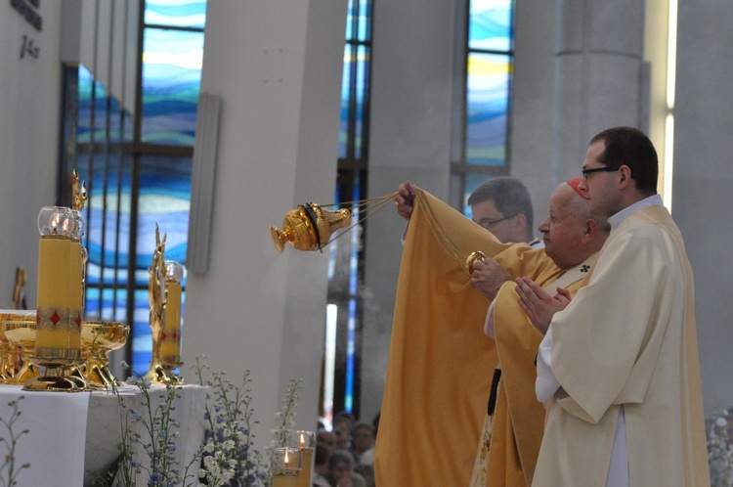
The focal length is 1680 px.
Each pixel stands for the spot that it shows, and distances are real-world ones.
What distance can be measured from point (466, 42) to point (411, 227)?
7926 mm

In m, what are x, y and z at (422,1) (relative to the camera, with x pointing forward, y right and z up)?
(13.23, 0.44, 1.91)

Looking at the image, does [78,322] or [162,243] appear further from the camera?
[162,243]

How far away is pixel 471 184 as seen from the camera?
40.9ft

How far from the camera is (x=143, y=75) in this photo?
18.8m

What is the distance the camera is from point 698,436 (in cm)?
451

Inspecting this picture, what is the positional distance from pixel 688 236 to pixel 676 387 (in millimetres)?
6632

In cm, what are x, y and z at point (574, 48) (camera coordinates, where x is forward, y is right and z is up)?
(1165, 144, 136)

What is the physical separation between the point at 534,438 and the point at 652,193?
0.90 m

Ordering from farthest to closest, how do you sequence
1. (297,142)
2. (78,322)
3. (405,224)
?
(405,224)
(297,142)
(78,322)

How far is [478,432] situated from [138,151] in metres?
13.0

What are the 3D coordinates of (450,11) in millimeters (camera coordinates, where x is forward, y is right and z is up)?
(14002, 698, 1939)

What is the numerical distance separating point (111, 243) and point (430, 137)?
6217 mm

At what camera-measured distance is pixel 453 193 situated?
12117 mm

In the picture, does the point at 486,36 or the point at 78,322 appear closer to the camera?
the point at 78,322

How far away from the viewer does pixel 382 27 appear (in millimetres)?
13836

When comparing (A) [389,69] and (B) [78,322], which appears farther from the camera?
(A) [389,69]

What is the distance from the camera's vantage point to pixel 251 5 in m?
10.2

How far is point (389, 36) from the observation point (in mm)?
13812

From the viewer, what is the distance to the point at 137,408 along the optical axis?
3963 millimetres

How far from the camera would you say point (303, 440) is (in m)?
5.16

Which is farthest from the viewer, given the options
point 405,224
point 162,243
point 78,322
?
point 405,224

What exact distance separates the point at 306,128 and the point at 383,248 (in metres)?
2.92
